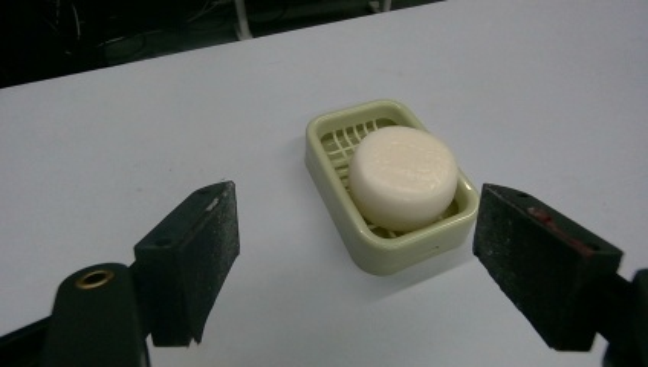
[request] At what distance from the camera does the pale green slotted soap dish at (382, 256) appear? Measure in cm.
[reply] I'd estimate 19.0 cm.
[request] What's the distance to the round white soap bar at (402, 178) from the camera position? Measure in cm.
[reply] Maybe 19.0 cm.
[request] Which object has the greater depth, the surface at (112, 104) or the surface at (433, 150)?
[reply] I think the surface at (112, 104).
